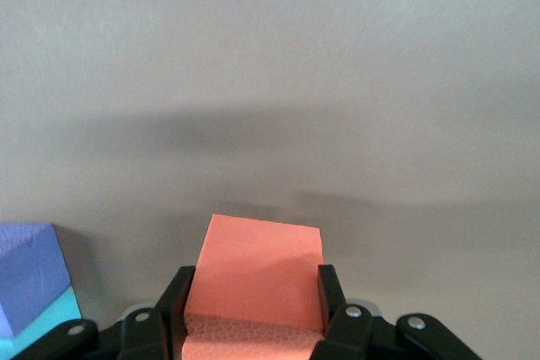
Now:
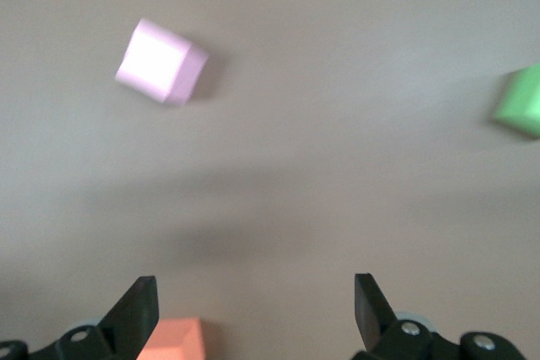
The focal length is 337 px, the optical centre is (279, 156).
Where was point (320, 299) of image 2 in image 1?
[239, 103]
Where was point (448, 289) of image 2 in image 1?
[490, 89]
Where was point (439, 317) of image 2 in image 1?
[462, 146]
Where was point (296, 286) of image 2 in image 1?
[193, 76]
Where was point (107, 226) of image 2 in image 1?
out of view
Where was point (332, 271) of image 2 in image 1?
[263, 44]
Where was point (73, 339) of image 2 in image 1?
on the gripper
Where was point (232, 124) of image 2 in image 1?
out of view
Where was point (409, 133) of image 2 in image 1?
out of view
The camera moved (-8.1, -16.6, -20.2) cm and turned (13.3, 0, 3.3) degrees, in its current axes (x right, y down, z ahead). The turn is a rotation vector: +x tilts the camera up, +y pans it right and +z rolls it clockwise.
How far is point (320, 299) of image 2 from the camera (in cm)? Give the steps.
Same point in image 1: (239, 103)
Lens distortion: small
Corrected for the turn = (239, 103) rotated by (-13.3, 0, -3.3) degrees = (239, 184)
Shift in y = 184 - 299 = -115 px
Pixels from centre = 184 - 156 = 28 px
Depth = (focal length * move down - pixels from centre * move ahead) / shift = (337 * (-16.6) - 28 * (-20.2)) / (-115) = (-5594.2 - (-565.6)) / (-115) = -5028.6 / (-115) = 43.7 cm
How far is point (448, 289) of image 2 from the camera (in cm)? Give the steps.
Same point in image 1: (490, 89)
Lens distortion: small
Corrected for the turn = (490, 89) rotated by (-13.3, 0, -3.3) degrees = (483, 156)
Shift in y = 156 - 289 = -133 px
Pixels from centre = 156 - 156 = 0 px
Depth = (focal length * move down - pixels from centre * move ahead) / shift = (337 * (-16.6) - 0 * (-20.2)) / (-133) = (-5594.2 - 0) / (-133) = -5594.2 / (-133) = 42.1 cm
